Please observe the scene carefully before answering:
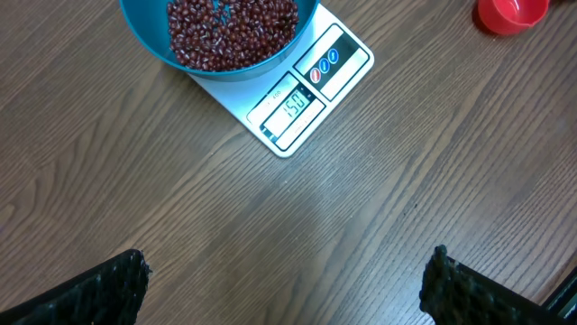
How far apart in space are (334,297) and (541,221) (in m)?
0.24

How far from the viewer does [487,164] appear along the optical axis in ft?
1.06

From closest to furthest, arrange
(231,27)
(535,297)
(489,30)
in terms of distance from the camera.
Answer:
(231,27) < (535,297) < (489,30)

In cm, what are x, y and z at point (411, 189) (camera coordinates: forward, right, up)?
(32.1, 13.3, -2.8)

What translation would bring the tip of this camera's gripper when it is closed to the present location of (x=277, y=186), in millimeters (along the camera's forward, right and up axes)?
(227, -14, 8)

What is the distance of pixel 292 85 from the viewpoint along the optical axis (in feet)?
1.02

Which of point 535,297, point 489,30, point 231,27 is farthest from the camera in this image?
point 489,30

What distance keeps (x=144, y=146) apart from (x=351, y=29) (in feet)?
0.89

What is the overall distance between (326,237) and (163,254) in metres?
0.18

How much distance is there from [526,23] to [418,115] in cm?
14.2

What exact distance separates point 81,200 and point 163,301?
0.475ft

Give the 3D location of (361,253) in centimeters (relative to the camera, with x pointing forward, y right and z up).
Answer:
(31.6, 7.7, -9.7)

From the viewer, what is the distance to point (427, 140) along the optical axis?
325 millimetres

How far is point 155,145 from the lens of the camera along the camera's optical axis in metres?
0.33

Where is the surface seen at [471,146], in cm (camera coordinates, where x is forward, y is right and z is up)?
(32.4, 20.1, 1.9)

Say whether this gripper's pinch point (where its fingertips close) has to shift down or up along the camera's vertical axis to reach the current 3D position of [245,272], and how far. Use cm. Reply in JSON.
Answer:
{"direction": "down", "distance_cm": 8.4}

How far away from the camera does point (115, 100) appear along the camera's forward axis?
0.33 metres

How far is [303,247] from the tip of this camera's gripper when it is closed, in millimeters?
229

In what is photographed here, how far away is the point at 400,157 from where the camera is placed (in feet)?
1.06

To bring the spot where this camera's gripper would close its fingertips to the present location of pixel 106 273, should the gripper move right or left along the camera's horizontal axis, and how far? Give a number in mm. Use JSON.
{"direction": "left", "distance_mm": 47}

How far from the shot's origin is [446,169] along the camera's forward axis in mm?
322

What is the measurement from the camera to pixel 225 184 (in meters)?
0.32

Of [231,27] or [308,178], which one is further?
[308,178]

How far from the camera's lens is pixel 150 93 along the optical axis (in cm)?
33.4

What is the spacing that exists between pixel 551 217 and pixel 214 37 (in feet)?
1.32

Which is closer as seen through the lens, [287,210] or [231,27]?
[231,27]
